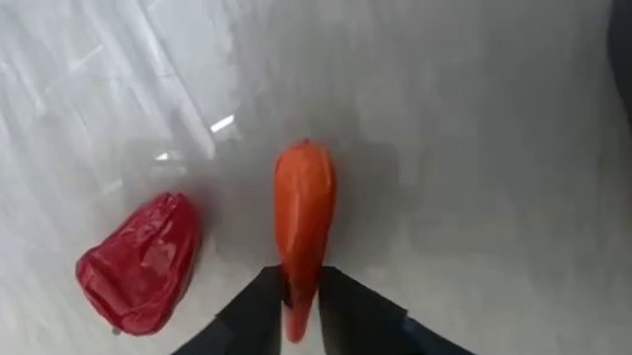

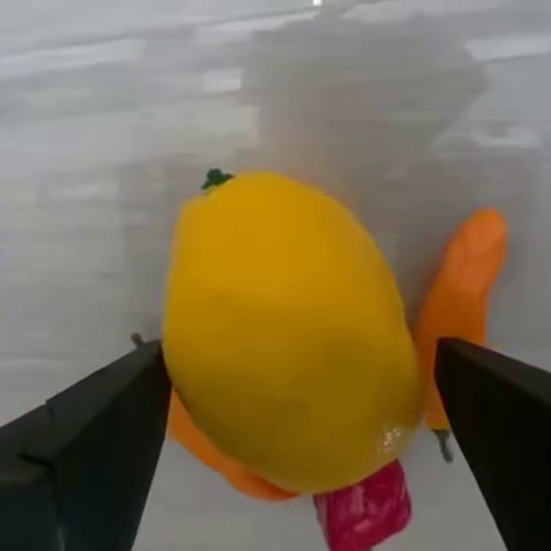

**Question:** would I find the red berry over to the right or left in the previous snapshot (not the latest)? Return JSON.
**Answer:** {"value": "left"}

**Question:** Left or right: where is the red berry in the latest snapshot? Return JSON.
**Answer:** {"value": "right"}

